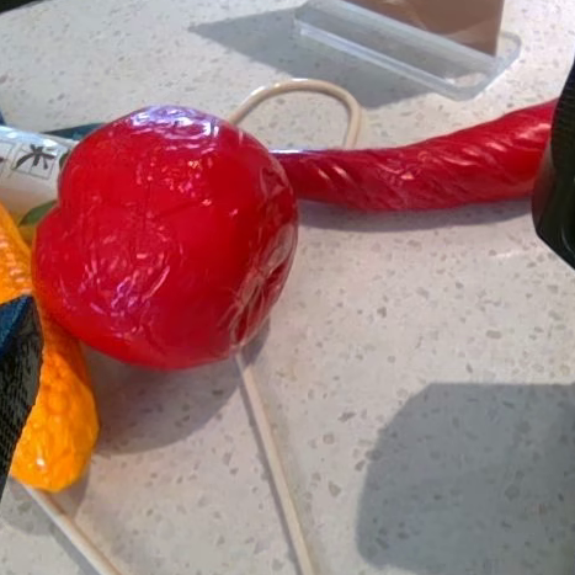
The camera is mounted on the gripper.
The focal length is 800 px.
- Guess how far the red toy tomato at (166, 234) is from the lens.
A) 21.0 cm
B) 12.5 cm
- A)
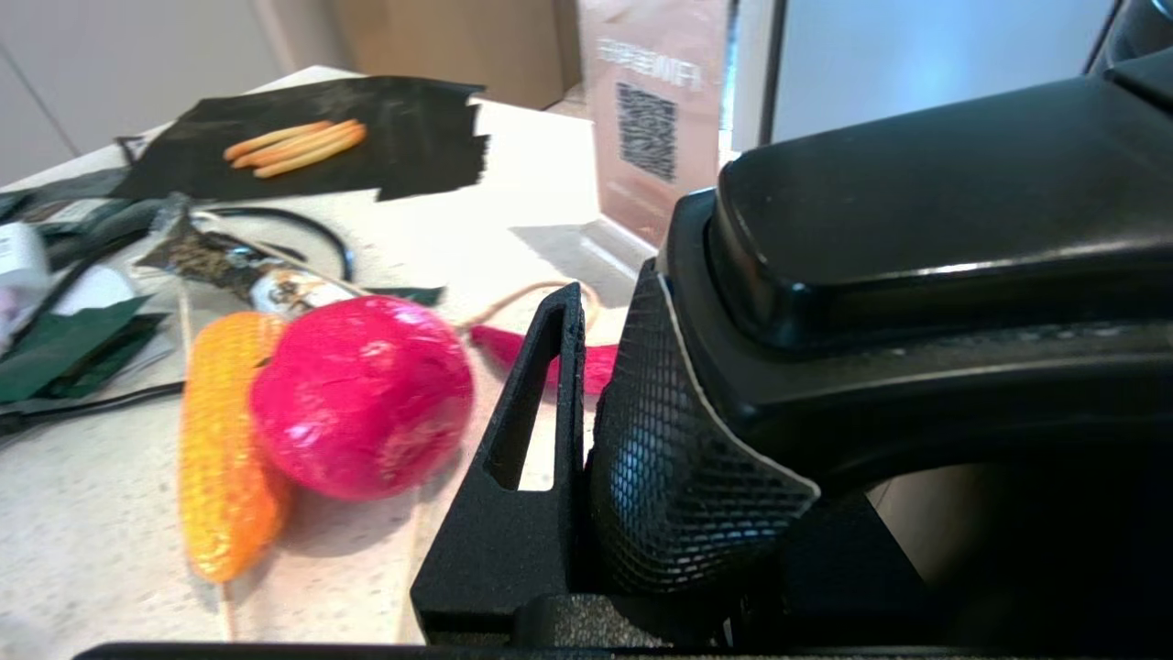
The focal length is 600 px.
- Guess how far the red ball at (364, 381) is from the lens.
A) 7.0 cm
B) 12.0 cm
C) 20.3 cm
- C)
